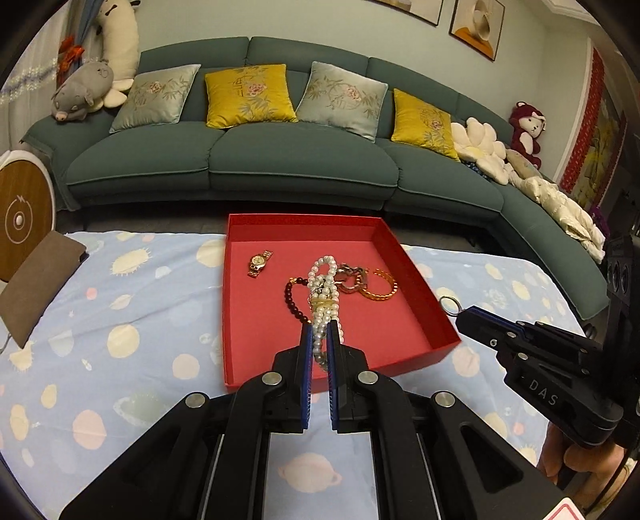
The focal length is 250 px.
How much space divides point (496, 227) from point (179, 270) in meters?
1.388

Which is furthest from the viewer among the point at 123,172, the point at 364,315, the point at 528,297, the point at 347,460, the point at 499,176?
the point at 499,176

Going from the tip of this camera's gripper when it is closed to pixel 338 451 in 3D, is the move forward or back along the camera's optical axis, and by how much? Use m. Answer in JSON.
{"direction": "forward", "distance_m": 0.046}

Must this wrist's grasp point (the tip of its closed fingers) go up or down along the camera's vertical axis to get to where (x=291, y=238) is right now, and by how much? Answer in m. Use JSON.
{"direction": "up", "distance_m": 0.081}

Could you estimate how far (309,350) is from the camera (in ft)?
0.324

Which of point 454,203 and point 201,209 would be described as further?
point 201,209

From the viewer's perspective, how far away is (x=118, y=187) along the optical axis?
2.127 feet

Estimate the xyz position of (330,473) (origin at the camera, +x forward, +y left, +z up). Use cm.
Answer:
(16.0, -0.8, -17.6)

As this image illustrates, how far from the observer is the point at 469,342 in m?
0.293

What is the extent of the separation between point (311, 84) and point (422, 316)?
1.234 metres

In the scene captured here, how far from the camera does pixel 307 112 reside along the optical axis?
1.025m

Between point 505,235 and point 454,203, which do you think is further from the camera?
point 505,235

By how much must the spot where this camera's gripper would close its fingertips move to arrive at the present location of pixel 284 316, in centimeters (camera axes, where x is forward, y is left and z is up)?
(14.7, 4.2, -1.9)

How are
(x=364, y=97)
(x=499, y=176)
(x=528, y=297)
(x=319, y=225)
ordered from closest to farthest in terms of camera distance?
(x=319, y=225) < (x=528, y=297) < (x=364, y=97) < (x=499, y=176)

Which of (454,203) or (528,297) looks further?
(454,203)

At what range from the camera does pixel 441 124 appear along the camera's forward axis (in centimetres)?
111.4

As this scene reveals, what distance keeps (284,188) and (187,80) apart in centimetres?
82.4

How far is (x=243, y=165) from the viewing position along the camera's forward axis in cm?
74.2

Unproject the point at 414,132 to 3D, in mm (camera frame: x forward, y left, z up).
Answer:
(1087, -482, 709)

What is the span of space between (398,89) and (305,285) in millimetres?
1461

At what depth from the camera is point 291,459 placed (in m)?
0.166

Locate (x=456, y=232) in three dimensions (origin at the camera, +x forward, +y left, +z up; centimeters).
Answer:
(137.5, -84.0, 22.9)

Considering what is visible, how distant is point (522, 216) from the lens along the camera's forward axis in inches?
36.36

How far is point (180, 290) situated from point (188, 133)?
806mm

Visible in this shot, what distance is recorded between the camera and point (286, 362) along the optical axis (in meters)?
0.091

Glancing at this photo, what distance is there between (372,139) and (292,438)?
4.034 feet

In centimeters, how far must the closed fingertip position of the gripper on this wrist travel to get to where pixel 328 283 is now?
3.0
